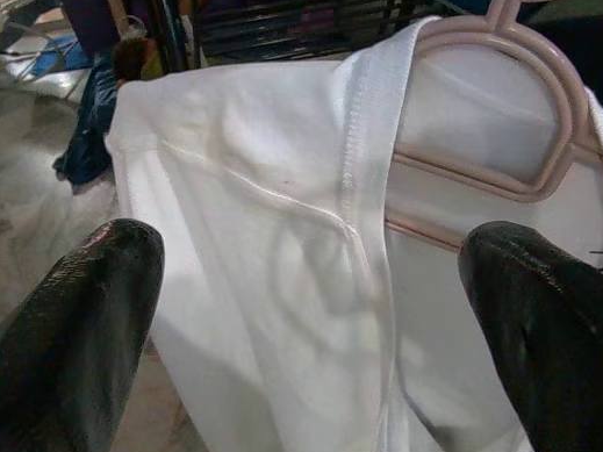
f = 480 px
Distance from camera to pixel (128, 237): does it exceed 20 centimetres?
no
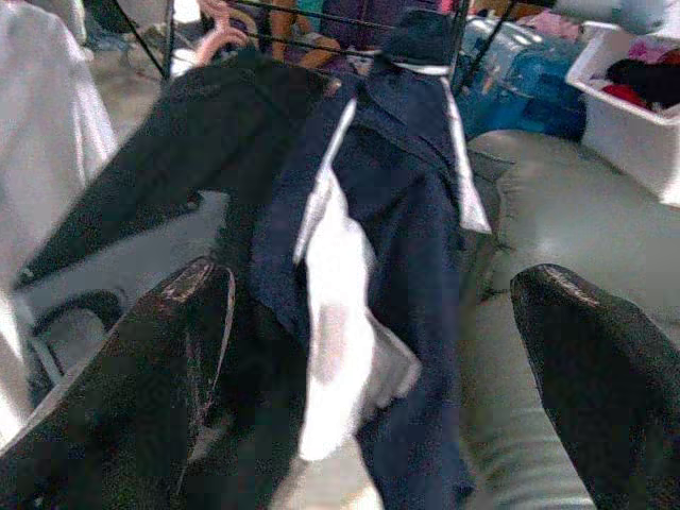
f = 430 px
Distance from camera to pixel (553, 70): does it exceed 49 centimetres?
yes
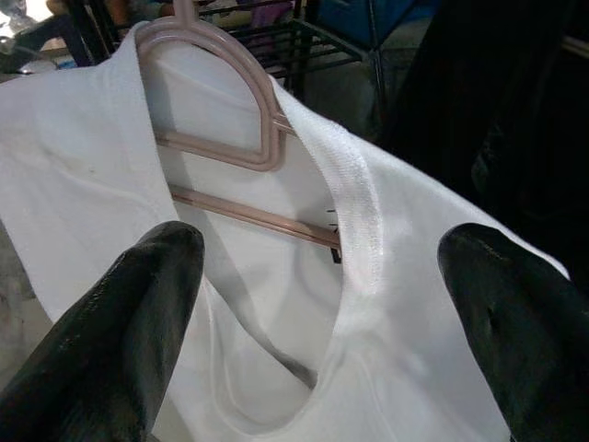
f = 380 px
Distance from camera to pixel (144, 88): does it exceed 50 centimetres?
no
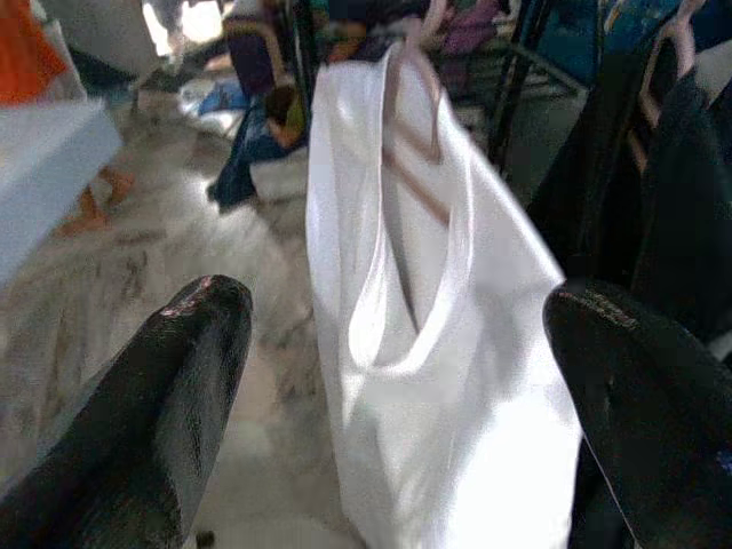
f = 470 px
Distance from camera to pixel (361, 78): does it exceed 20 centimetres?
yes
